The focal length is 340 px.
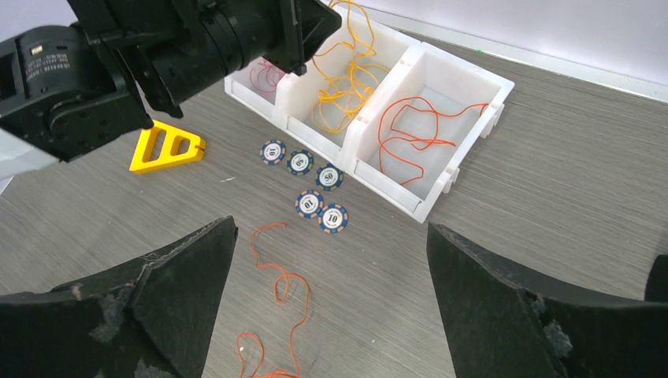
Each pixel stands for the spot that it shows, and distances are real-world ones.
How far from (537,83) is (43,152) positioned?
1.738 ft

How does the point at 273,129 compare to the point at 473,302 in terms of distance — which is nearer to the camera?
the point at 473,302

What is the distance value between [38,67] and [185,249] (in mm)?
214

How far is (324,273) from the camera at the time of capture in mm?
444

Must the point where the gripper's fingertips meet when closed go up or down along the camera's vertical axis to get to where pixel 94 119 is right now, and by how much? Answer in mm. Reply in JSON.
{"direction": "up", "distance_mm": 66}

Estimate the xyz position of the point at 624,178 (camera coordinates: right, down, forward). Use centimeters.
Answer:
(33.3, -1.4, 38.9)

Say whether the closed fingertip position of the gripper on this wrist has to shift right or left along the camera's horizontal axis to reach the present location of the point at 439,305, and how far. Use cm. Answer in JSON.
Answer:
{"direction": "right", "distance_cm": 4.4}

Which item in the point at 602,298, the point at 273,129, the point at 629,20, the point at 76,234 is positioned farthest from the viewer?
the point at 76,234

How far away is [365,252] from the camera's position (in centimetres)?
43.9

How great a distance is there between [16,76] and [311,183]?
323mm

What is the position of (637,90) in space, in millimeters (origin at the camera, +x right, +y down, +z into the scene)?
(375, -123, 419)

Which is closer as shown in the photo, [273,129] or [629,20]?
[629,20]

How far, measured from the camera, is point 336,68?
50.1cm

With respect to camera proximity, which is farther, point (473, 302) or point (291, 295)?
point (291, 295)

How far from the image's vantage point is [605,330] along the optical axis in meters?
0.052

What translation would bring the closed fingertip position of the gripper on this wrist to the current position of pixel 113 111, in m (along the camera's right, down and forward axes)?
(-0.154, -0.072, 0.088)

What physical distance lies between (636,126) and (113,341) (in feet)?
1.754

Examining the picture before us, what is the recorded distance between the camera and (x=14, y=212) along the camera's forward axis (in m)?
0.619

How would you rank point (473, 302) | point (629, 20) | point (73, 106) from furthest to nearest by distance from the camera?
point (629, 20) → point (73, 106) → point (473, 302)

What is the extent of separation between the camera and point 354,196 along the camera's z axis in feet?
1.524

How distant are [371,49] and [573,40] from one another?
25.9cm

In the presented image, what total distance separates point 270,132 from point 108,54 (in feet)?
1.016

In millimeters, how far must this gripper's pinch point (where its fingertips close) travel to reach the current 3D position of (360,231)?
303

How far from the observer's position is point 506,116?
17.49 inches

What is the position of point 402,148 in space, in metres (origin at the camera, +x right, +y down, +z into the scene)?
(0.090, -0.057, 0.463)

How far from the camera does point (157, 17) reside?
0.720 ft

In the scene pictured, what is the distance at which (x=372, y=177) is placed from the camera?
42.1cm
